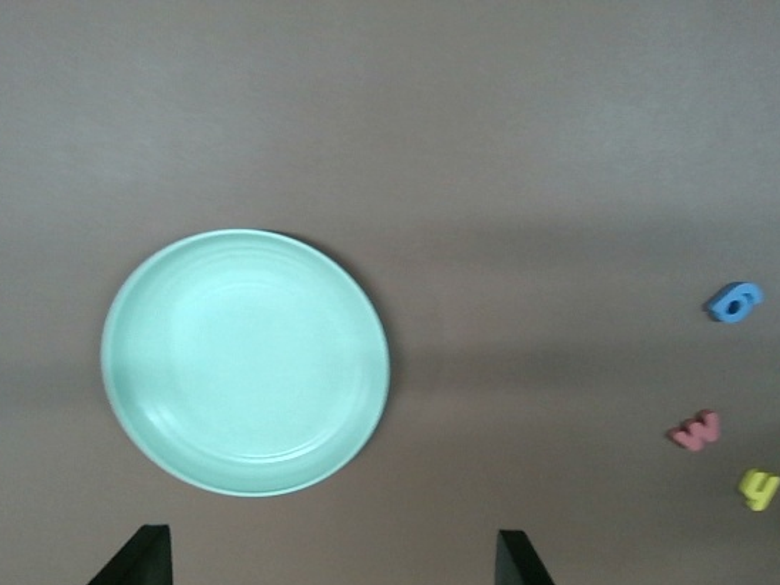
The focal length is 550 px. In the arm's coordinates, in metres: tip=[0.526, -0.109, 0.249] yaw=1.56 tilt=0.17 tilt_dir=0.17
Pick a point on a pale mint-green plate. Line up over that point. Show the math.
Pale mint-green plate: pixel (244, 349)
Where the gripper would land: (344, 346)
Offset right in the image ≈ -0.074 m
Offset up in the image ≈ -0.001 m
Image right, in the arm's axes = (cos(yaw), sin(yaw)) = (cos(1.56), sin(1.56)) = (0.011, 1.000)
Image up, in the arm's axes = (-sin(yaw), cos(yaw)) = (-1.000, 0.011)
Move = offset right × image right + offset up × image up = -0.074 × (0.011, 1.000) + (-0.001) × (-1.000, 0.011) = (0.000, -0.074) m
Goal = tip + move = (0.526, -0.109) + (0.000, -0.074) = (0.526, -0.183) m
Length of the move = √(0.000² + (-0.074)²) = 0.074 m
Lined up already (within 0.02 m)? 0.074 ≥ 0.02, so no
